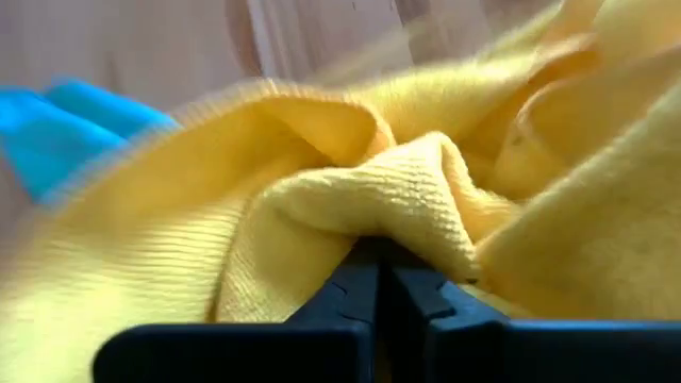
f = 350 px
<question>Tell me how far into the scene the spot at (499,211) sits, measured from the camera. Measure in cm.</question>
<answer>The spot at (499,211) sits about 10.9 centimetres away.</answer>
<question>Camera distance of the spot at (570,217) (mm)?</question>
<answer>Looks like 92 millimetres.</answer>
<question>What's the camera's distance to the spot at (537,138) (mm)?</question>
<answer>Roughly 127 millimetres.</answer>
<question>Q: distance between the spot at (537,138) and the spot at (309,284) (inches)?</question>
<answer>Estimated: 3.8 inches.</answer>
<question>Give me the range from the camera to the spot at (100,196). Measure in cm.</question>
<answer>It's roughly 11.2 centimetres from the lens.</answer>
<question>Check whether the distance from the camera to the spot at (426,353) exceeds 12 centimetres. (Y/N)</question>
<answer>N</answer>
